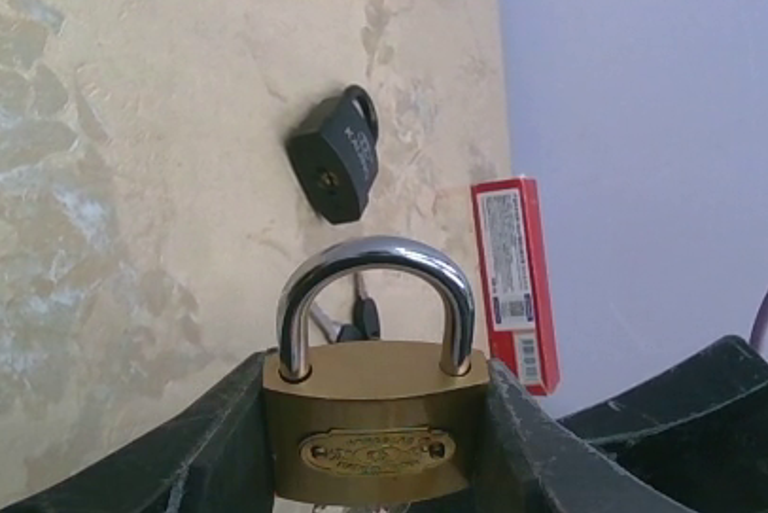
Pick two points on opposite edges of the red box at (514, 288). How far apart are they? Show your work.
Actual size ≈ 5.4 cm
Endpoints: (485, 292), (547, 284)
Size in the image = sqrt((547 - 485)^2 + (292 - 284)^2) = 63 px
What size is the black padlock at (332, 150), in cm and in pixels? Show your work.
Actual size ≈ 6.8 cm
Endpoints: (332, 97), (332, 222)
Size in the image = 222 - 97 = 125 px
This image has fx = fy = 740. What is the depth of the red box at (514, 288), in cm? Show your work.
Distance = focal length * actual size / size in the image = 740 * 5.4 / 63 = 63.4 cm
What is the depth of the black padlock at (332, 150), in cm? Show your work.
Distance = focal length * actual size / size in the image = 740 * 6.8 / 125 = 40.3 cm
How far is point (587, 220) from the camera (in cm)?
77.6
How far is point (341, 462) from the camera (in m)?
0.115
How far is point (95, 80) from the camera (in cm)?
27.6
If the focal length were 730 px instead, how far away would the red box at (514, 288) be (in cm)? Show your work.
Distance = focal length * actual size / size in the image = 730 * 5.4 / 63 = 62.6 cm
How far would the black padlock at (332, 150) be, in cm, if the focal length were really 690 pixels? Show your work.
Distance = focal length * actual size / size in the image = 690 * 6.8 / 125 = 37.5 cm
